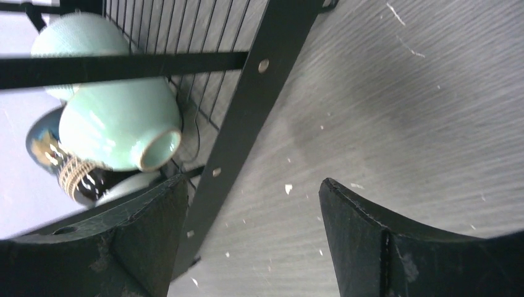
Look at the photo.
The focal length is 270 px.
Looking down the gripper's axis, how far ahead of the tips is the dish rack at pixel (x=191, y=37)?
roughly 18.3 cm
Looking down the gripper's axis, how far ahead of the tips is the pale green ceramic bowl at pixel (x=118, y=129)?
roughly 7.9 cm
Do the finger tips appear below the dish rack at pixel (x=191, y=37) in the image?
yes
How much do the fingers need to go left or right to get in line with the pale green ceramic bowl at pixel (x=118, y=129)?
left by 11.6 cm
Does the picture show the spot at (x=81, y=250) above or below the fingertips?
below
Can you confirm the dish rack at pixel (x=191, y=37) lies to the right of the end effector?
no
